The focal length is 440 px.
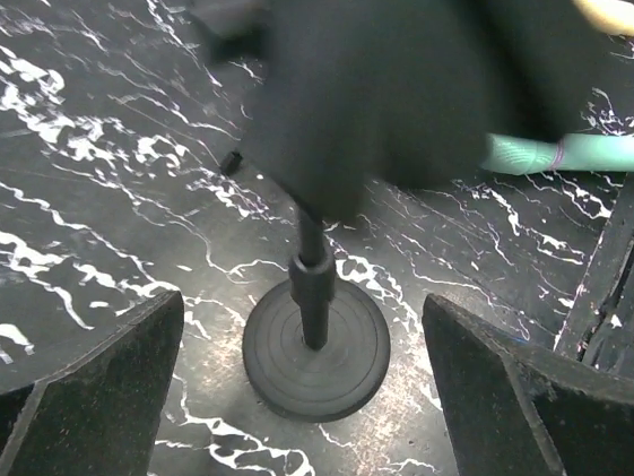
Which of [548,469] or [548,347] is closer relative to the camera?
[548,469]

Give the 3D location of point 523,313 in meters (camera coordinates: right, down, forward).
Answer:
(0.176, 0.065, 0.378)

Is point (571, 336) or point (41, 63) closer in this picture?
point (571, 336)

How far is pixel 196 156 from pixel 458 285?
25.3 centimetres

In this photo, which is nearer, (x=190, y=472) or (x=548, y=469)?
(x=548, y=469)

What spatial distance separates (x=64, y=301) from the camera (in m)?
0.331

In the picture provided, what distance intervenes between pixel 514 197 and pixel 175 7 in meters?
0.381

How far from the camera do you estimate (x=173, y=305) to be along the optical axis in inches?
5.54

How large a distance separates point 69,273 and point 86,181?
8.0 centimetres

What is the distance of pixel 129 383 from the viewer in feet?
0.343

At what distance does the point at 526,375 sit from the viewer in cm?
8.2

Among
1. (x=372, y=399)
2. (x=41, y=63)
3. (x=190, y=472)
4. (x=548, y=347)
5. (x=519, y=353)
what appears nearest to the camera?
(x=519, y=353)

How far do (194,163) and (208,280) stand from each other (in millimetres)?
107

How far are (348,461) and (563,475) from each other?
279 millimetres

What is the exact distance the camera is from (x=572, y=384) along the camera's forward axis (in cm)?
7.4

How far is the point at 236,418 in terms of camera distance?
318 mm

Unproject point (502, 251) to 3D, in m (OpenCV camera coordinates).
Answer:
(0.165, 0.012, 0.396)

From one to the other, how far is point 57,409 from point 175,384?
0.870 ft

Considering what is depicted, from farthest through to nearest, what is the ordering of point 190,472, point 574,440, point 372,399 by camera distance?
point 372,399 → point 190,472 → point 574,440

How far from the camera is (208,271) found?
35.4 centimetres

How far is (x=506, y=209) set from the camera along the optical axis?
0.412 meters

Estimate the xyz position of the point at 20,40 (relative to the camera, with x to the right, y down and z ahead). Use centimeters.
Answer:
(-27.7, -18.5, 40.8)

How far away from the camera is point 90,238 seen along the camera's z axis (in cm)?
35.1
